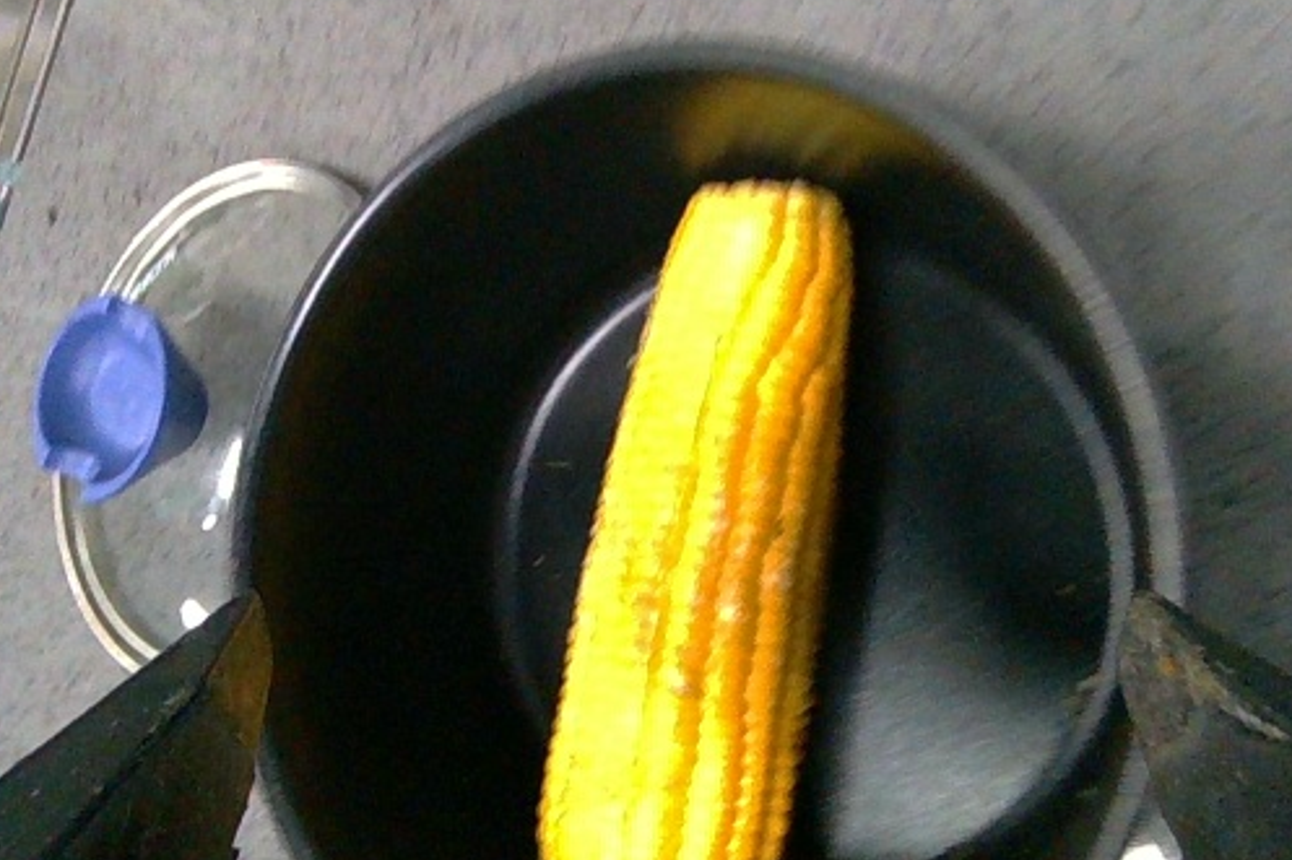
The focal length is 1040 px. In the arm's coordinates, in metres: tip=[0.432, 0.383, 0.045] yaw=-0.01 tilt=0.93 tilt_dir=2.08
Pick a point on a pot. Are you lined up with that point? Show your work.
Pot: at (432, 427)
Where the gripper would land if it went straight down: (980, 636)
Gap right in the image ≈ -0.109 m
Gap up in the image ≈ 0.046 m
Image right, in the arm's axes = (cos(yaw), sin(yaw)) = (cos(-0.01), sin(-0.01)) = (1.000, -0.010)
Image up, in the arm's axes = (-sin(yaw), cos(yaw)) = (0.010, 1.000)
Move = gap right × image right + gap up × image up = -0.109 × (1.000, -0.010) + 0.046 × (0.010, 1.000) = (-0.109, 0.047) m
Goal = tip + move = (0.432, 0.383) + (-0.109, 0.047) = (0.323, 0.430) m
Length of the move = √((-0.109)² + 0.047²) = 0.119 m
Lined up (within 0.02 m)? 0.119 ≥ 0.02, so no
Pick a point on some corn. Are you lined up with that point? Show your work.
Corn: at (692, 645)
Where the gripper would land if it went straight down: (980, 636)
Gap right in the image ≈ -0.045 m
Gap up in the image ≈ -0.002 m
Image right, in the arm's axes = (cos(yaw), sin(yaw)) = (cos(-0.01), sin(-0.01)) = (1.000, -0.010)
Image up, in the arm's axes = (-sin(yaw), cos(yaw)) = (0.010, 1.000)
Move = gap right × image right + gap up × image up = -0.045 × (1.000, -0.010) + (-0.002) × (0.010, 1.000) = (-0.045, -0.002) m
Goal = tip + move = (0.432, 0.383) + (-0.045, -0.002) = (0.387, 0.381) m
Length of the move = √((-0.045)² + (-0.002)²) = 0.045 m
Lined up (within 0.02 m)? 0.045 ≥ 0.02, so no
